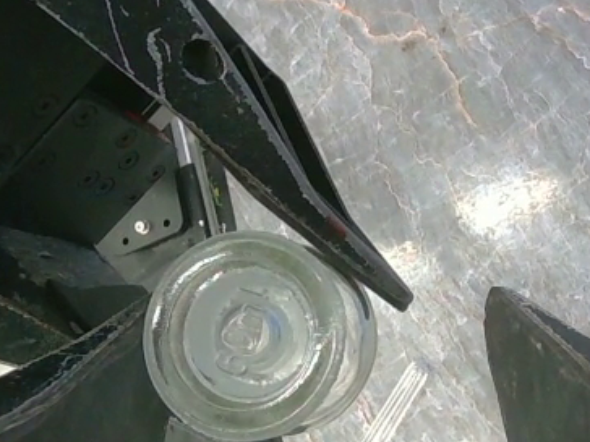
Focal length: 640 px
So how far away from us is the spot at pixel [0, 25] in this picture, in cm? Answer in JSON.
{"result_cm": 12.1}

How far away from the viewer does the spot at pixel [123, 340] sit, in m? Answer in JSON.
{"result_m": 0.112}

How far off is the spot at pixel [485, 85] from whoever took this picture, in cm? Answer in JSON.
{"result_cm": 39.9}

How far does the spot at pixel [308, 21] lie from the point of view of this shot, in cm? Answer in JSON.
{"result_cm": 46.8}

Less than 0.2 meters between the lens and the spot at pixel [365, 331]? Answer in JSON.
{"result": true}

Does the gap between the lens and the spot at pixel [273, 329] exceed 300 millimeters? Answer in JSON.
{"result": false}

